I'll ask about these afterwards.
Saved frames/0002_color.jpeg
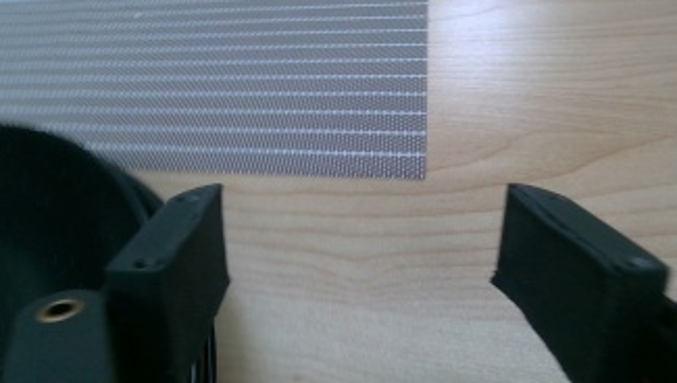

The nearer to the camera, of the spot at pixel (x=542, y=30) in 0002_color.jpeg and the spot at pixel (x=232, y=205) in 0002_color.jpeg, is the spot at pixel (x=232, y=205) in 0002_color.jpeg.
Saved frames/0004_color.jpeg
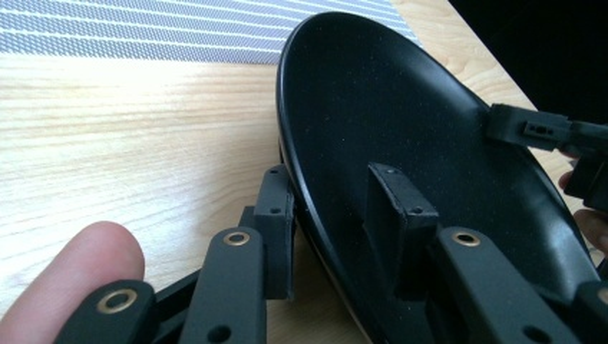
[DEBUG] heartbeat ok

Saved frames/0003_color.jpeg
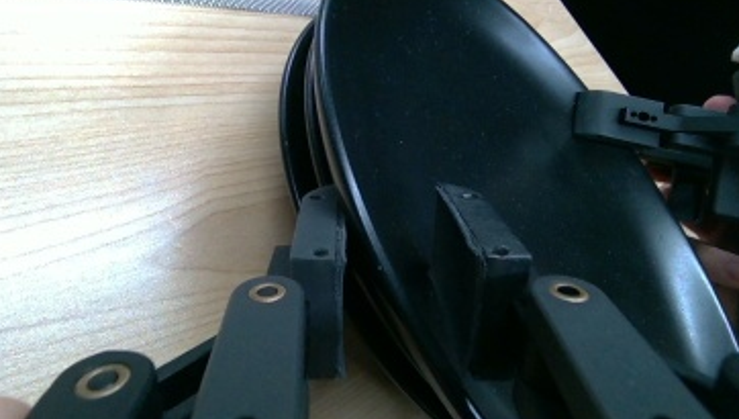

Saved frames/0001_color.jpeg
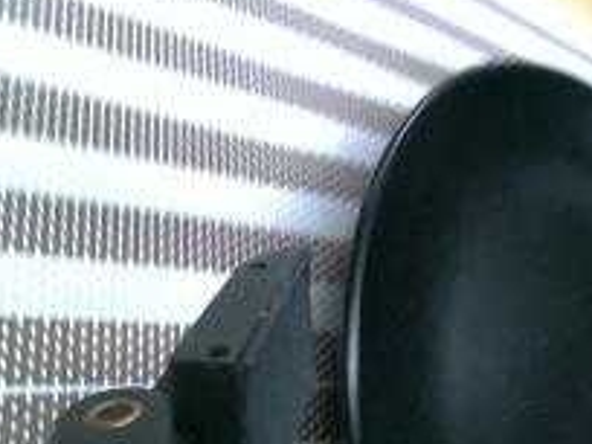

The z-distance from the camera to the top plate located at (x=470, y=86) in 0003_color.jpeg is 0.198 meters.
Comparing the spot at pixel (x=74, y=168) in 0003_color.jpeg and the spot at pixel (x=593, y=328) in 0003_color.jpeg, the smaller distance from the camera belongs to the spot at pixel (x=593, y=328) in 0003_color.jpeg.
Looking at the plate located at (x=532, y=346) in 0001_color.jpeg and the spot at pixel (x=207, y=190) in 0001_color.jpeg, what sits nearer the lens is the spot at pixel (x=207, y=190) in 0001_color.jpeg.
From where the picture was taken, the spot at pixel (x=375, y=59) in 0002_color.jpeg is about 0.236 meters away.
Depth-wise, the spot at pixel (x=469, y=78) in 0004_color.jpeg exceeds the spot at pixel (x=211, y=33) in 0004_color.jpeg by 0.170 meters.
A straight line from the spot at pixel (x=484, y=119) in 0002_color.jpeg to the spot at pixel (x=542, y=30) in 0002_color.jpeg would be 0.072 meters long.
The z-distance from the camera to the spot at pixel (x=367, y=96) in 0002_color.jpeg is 0.220 meters.
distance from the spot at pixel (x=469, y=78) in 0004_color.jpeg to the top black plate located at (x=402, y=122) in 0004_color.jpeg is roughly 0.234 meters
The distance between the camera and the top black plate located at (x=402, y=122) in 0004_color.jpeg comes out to 0.195 meters.
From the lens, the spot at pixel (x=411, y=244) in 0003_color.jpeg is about 0.124 meters away.
